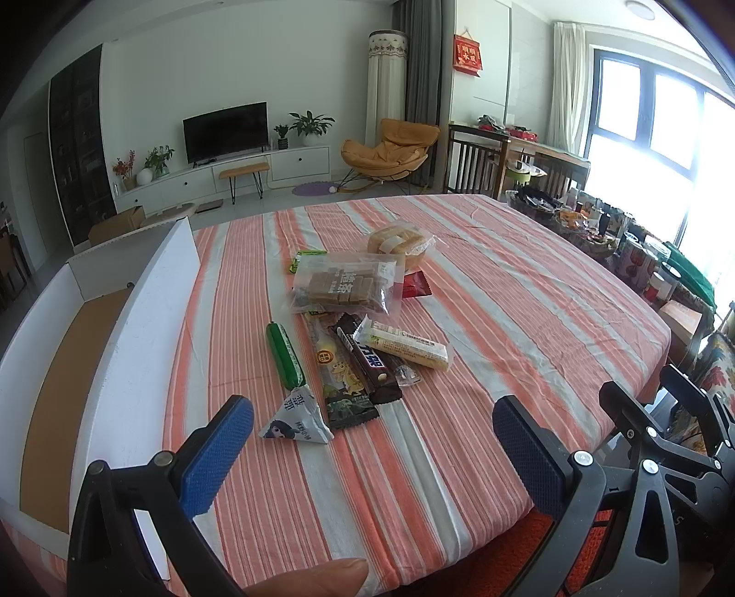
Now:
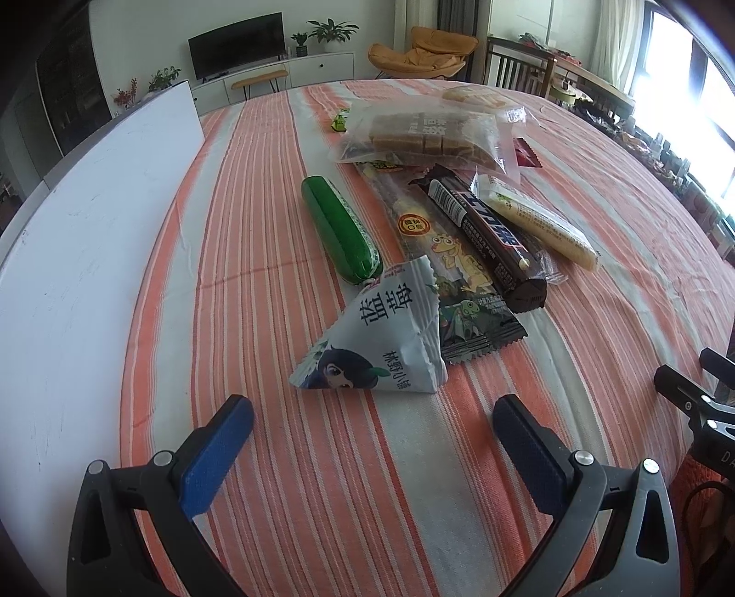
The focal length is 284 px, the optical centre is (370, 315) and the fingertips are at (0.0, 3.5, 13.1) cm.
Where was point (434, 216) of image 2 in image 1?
[338, 349]
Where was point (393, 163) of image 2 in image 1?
[321, 311]
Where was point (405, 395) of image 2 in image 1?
[311, 443]
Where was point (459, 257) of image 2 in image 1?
[345, 375]
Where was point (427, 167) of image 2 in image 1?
[339, 314]
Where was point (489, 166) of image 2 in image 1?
[377, 311]
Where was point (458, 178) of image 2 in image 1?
[355, 322]
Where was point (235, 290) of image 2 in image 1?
[230, 390]
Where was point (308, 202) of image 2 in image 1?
[269, 340]
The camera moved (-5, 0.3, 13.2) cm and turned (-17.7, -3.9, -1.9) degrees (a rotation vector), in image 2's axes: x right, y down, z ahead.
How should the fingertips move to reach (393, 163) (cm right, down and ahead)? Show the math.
In image 1: (321, 311)
Lens distortion: too large to triangulate
Estimated depth: about 18.8 cm
Right of the camera: about 1.7 cm
Down from the camera: about -11.3 cm
Offset = (right, down, depth) - fingertips = (1.7, -11.3, 18.8) - (0.0, 3.5, 13.1) = (1.7, -14.8, 5.7) cm
Between the fingers? no
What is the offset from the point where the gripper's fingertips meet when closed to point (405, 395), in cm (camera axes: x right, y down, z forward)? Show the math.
In image 1: (311, 443)
Lens distortion: too large to triangulate
Estimated depth: about 11.3 cm
Right of the camera = (x - centre x) * depth / focal length = (405 - 370) * 11.3 / 284 = 1.4 cm
Down from the camera = (y - centre y) * depth / focal length = (395 - 315) * 11.3 / 284 = 3.2 cm
Offset = (right, down, depth) - fingertips = (1.4, 3.2, 11.3) - (0.0, 3.5, 13.1) = (1.4, -0.3, -1.8) cm
Between the fingers? yes
